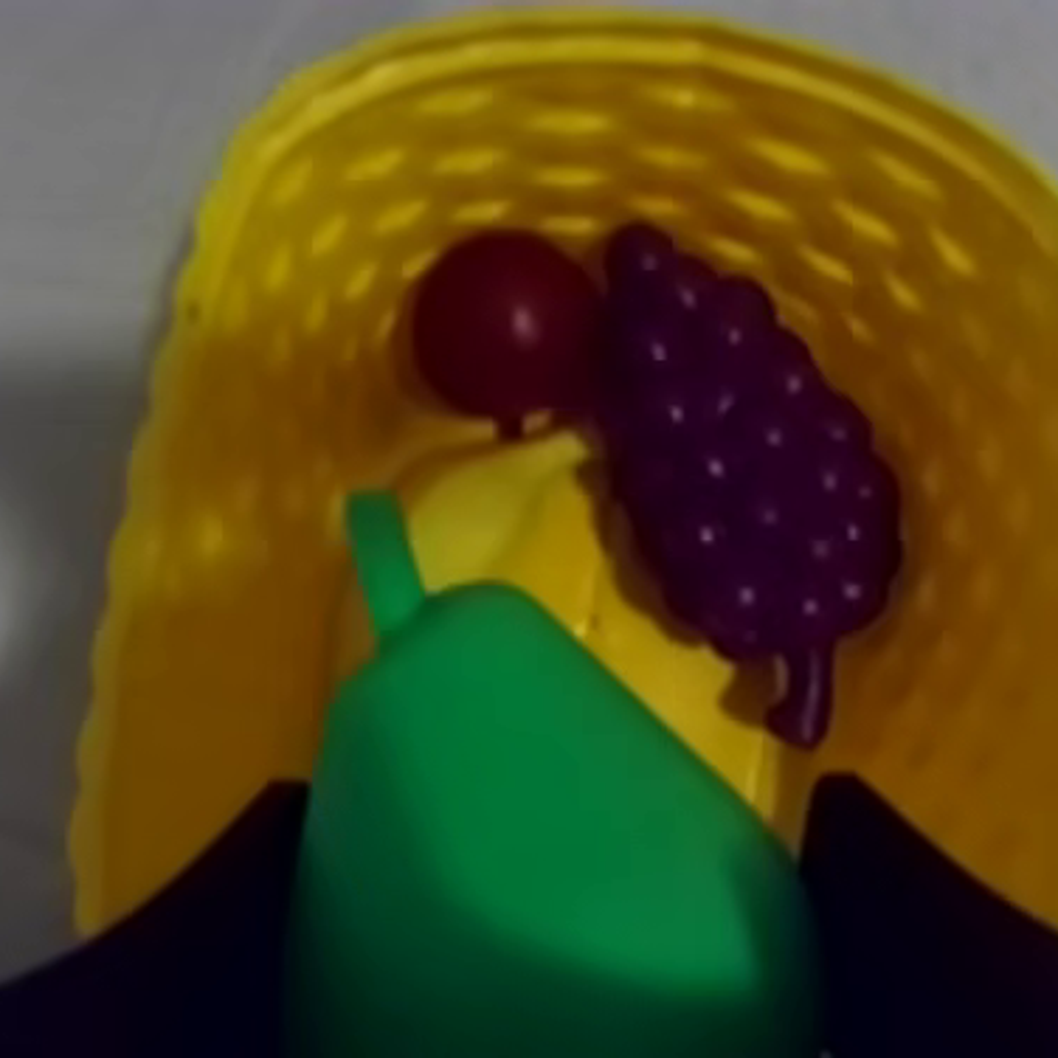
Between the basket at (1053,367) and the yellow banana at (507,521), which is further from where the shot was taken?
the yellow banana
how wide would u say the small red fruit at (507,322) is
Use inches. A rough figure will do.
about 2 in
